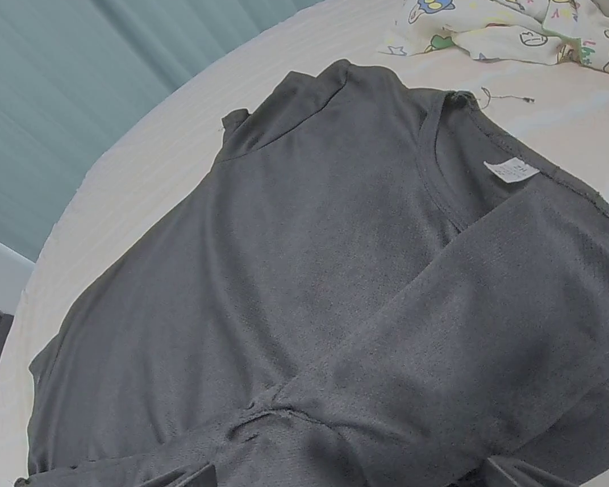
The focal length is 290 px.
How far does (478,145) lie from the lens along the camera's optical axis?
175 millimetres

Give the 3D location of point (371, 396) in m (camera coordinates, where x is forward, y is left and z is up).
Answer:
(0.102, -0.026, -0.059)

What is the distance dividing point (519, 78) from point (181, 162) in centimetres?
42.7

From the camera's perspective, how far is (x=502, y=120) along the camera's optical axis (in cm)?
18.1

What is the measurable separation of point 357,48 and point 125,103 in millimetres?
1485

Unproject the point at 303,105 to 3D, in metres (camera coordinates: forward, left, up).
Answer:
(0.307, 0.004, 0.144)

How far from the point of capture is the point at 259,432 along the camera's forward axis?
0.122 meters

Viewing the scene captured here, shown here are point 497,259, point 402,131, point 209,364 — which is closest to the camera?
point 497,259

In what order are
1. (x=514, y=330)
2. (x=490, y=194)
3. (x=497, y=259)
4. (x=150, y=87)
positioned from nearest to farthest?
(x=514, y=330) < (x=497, y=259) < (x=490, y=194) < (x=150, y=87)

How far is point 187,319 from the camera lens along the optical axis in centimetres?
20.4

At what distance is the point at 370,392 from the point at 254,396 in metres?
0.064

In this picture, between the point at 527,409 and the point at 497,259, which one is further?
the point at 497,259

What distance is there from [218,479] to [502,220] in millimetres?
191

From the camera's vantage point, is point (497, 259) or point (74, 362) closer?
point (497, 259)

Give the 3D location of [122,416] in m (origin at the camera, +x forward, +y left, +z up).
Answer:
(0.178, 0.142, -0.119)

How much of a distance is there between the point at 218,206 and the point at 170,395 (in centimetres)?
17.1

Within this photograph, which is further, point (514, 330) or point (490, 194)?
point (490, 194)

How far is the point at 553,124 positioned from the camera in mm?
160

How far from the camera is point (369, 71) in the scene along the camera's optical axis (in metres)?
0.263

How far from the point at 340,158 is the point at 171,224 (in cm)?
19.6

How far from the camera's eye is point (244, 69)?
65.6 cm

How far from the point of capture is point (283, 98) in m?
0.353

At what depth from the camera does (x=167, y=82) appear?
1382 millimetres
